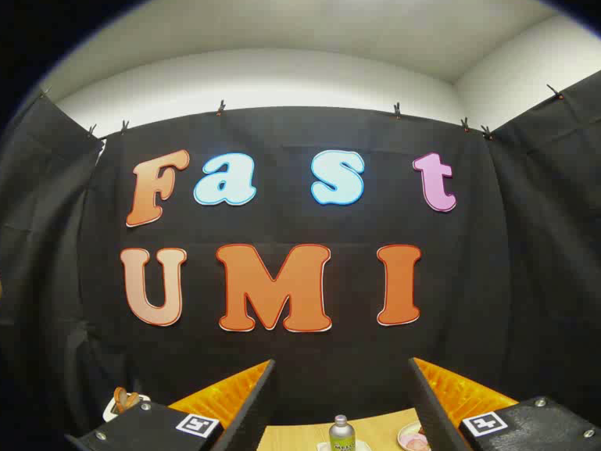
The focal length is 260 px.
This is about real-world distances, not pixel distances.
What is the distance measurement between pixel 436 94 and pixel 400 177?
1.205 m

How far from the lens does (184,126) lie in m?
0.901

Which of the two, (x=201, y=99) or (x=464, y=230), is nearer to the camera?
(x=464, y=230)

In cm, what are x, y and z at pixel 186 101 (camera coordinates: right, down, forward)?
(-69.1, -84.0, 121.4)

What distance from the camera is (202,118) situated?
0.914 m

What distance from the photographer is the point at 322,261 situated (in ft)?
2.512

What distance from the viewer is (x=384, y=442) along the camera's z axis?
1.323 ft

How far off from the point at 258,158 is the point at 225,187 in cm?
16.1

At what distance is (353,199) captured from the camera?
82.8 cm

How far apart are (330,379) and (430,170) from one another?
0.937m

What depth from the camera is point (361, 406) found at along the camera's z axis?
0.635 meters

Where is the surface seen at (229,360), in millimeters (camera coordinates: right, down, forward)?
(-244, 468, 677)

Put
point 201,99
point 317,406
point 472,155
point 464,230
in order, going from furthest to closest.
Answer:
point 201,99 > point 472,155 > point 464,230 > point 317,406

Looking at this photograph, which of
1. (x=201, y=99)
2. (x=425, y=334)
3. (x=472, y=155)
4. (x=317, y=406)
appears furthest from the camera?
(x=201, y=99)

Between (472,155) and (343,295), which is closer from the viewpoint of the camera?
(343,295)

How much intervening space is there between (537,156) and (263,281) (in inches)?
48.45

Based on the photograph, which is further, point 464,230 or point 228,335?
point 464,230

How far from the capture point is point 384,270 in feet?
2.526

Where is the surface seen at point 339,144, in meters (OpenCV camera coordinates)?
(0.130, -0.339, 0.886)

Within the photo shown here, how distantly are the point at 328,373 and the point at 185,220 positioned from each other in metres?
0.725

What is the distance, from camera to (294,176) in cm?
84.1

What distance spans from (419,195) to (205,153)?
2.606 feet

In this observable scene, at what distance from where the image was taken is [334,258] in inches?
30.43
